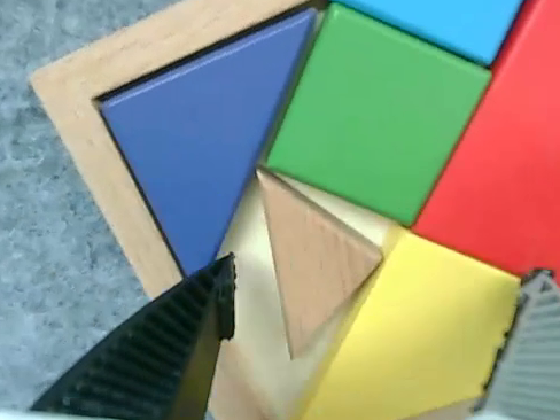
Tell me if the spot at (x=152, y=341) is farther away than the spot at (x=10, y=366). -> no
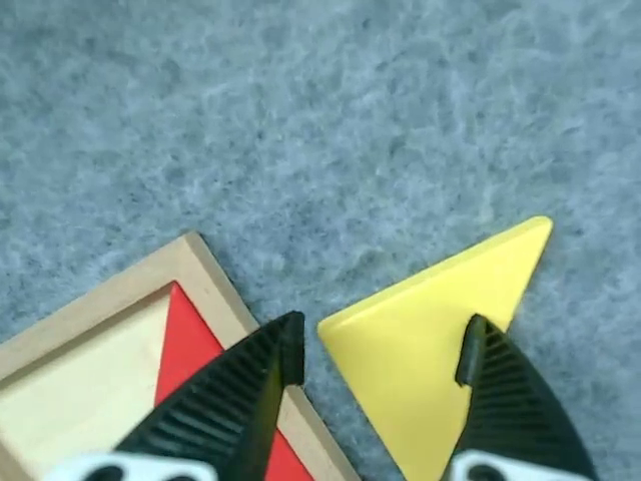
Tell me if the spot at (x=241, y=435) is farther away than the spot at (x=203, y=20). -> no
